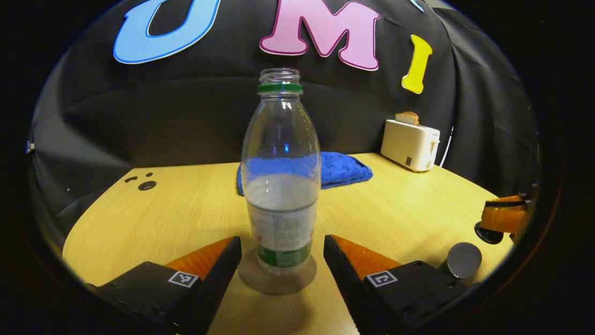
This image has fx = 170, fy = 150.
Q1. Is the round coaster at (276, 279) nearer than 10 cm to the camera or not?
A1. no

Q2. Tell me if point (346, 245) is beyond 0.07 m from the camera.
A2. yes

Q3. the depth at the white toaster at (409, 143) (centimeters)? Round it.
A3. Roughly 45 cm.

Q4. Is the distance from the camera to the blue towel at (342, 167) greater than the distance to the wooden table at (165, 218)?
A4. yes

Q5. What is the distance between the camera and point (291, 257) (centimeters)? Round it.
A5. About 13 cm.

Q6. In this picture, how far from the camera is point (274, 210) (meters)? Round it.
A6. It's about 0.11 m away.

